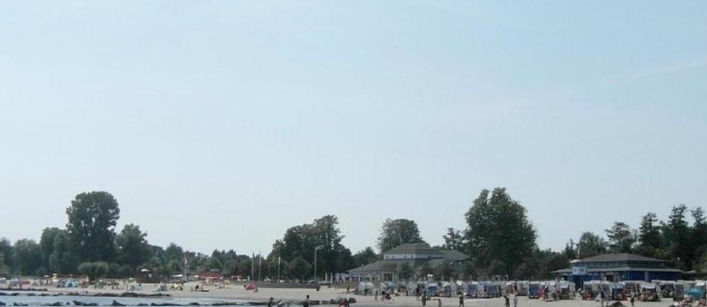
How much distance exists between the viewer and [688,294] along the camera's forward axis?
258 feet

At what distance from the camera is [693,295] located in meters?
77.3

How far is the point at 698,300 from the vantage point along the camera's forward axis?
75222 mm

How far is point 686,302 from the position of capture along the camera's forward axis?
73.0 m
